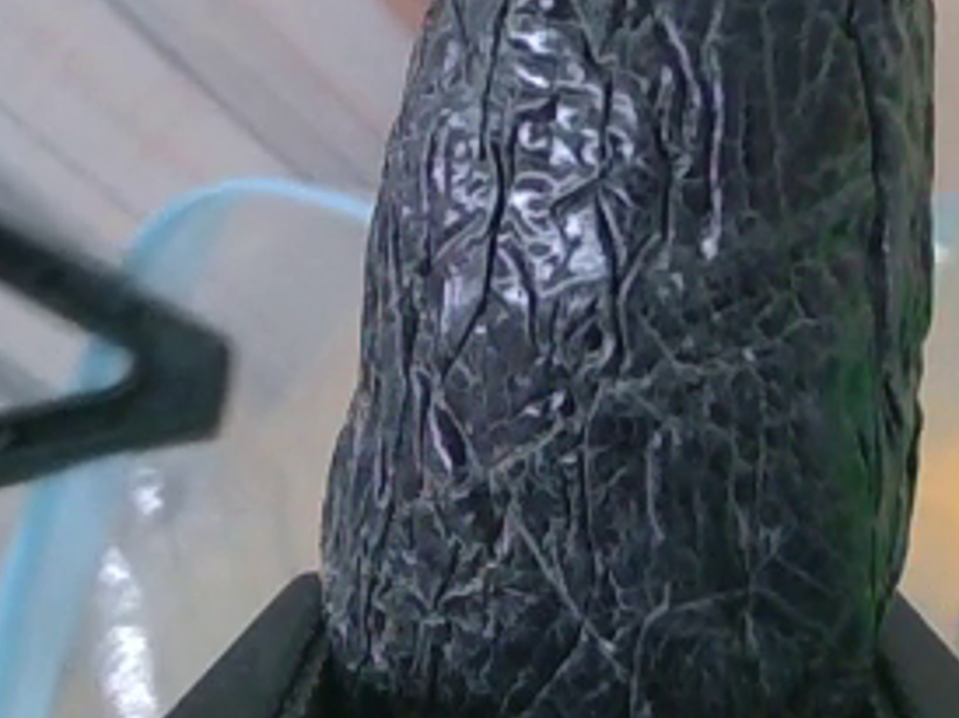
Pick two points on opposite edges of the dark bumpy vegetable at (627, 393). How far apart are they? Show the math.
True span ≈ 3.5 cm
Edges: (362, 355), (913, 434)
Span in pixels = √((913 - 362)² + (434 - 355)²) = 557 px
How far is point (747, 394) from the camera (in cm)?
7.9
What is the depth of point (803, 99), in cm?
8.0
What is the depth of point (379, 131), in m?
0.789
